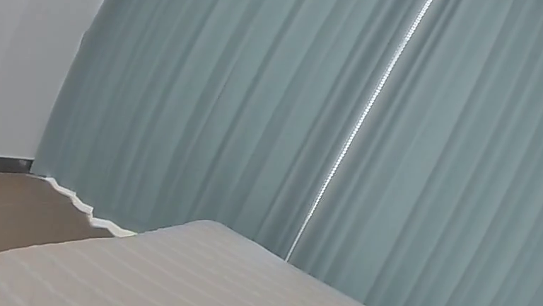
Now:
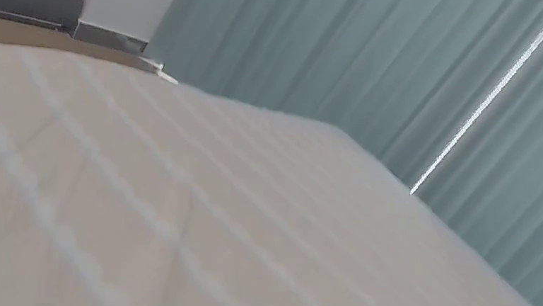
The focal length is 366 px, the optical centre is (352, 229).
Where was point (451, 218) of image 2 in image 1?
[328, 274]
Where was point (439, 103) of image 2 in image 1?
[298, 177]
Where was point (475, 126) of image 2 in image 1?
[332, 190]
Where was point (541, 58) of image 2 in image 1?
[376, 122]
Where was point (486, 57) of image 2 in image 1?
[330, 131]
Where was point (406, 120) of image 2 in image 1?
[274, 198]
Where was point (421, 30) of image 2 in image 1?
[271, 118]
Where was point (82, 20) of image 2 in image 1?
out of view
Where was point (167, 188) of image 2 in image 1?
out of view
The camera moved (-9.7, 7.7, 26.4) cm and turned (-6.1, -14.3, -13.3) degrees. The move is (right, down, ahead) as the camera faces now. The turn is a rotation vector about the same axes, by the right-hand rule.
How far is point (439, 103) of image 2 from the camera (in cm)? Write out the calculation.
In image 1: (298, 177)
Lens distortion: too large to triangulate
Depth ≈ 138.2 cm
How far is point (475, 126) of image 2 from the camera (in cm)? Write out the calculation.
In image 1: (332, 190)
Lens distortion: too large to triangulate
Depth ≈ 135.8 cm
